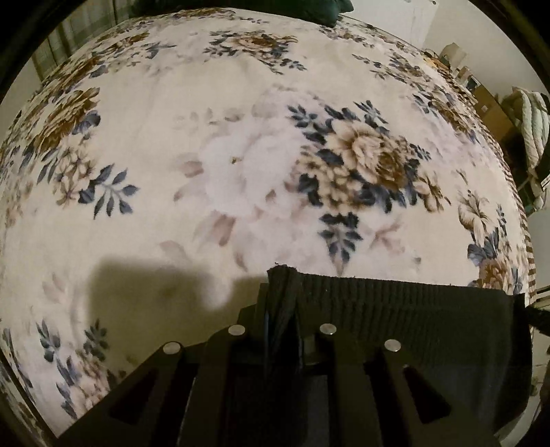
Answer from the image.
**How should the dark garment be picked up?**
Gently, by pinching a fabric fold.

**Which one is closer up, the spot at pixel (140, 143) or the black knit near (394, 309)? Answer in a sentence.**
The black knit near (394, 309) is closer.

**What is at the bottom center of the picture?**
It is a dark knit garment with a row of buttons.

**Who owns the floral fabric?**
The photo doesn't show who owns it, so I can't tell.

